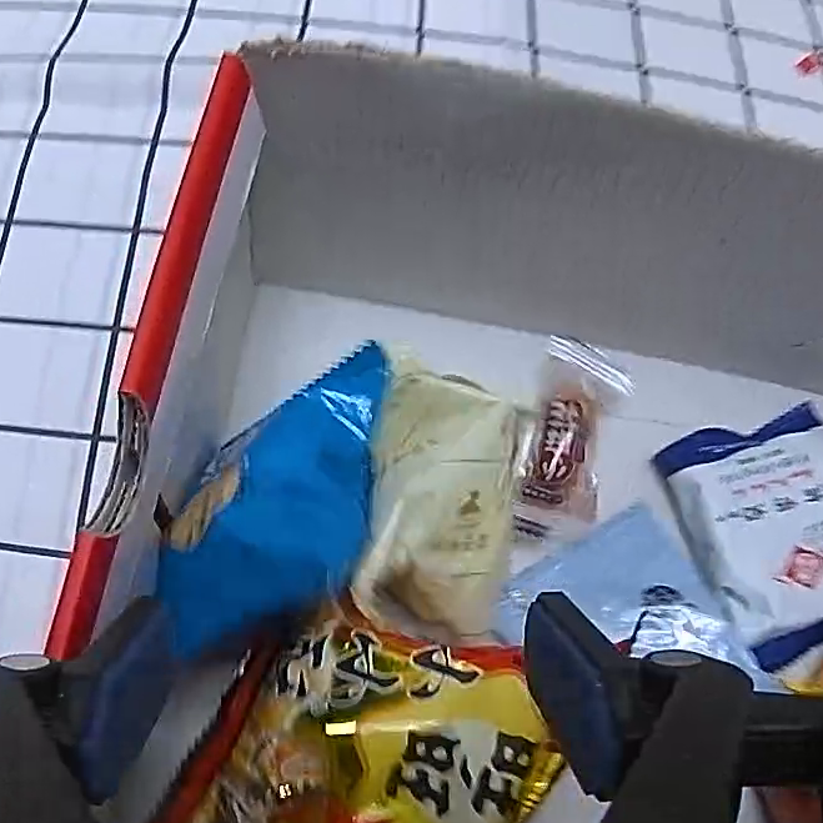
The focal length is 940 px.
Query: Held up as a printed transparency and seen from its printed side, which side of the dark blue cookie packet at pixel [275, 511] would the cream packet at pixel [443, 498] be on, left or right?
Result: right
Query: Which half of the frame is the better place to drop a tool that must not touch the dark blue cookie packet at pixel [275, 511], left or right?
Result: right
